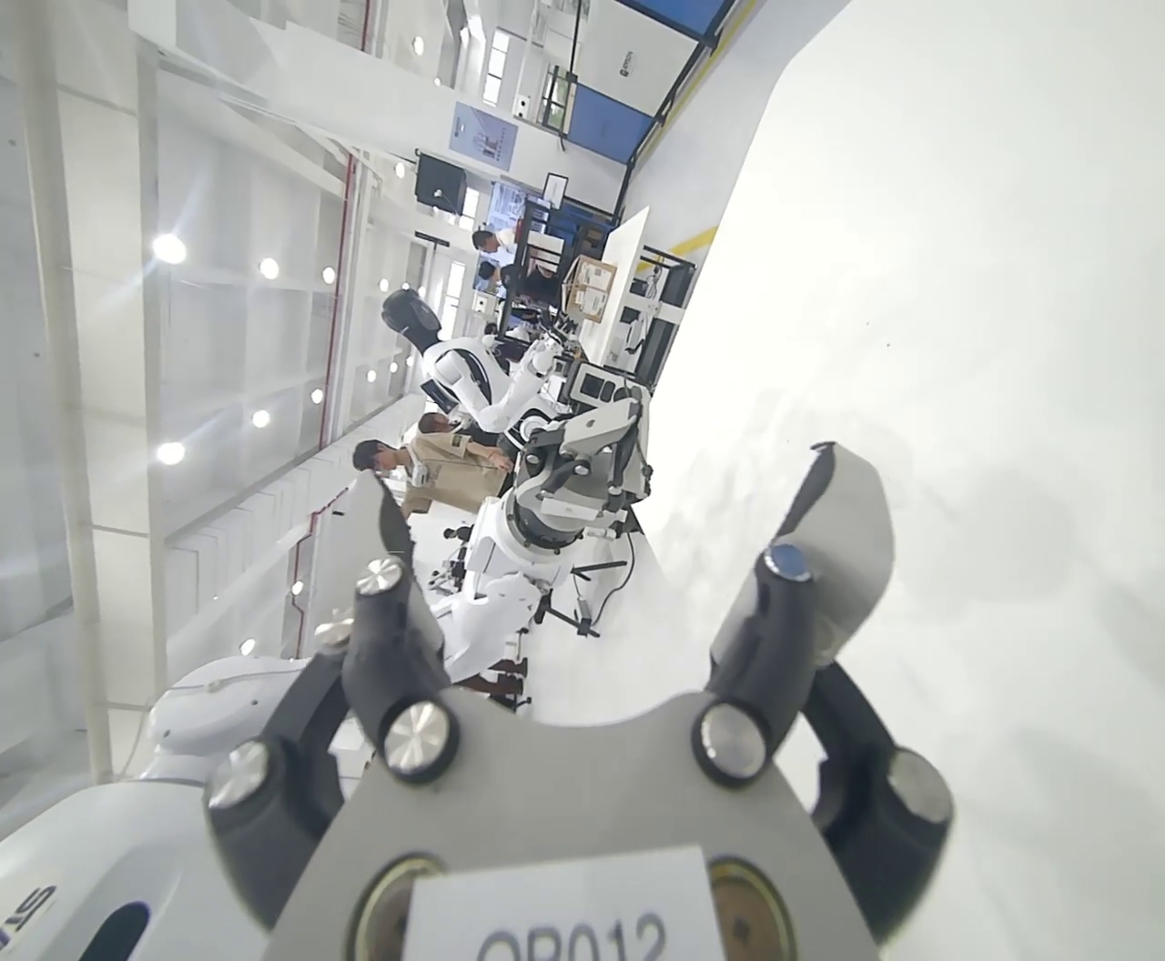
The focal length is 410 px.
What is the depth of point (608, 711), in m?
2.232
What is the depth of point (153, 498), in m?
3.365
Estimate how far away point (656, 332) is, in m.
2.581
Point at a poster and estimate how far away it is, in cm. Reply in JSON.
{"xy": [487, 138], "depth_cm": 421.1}
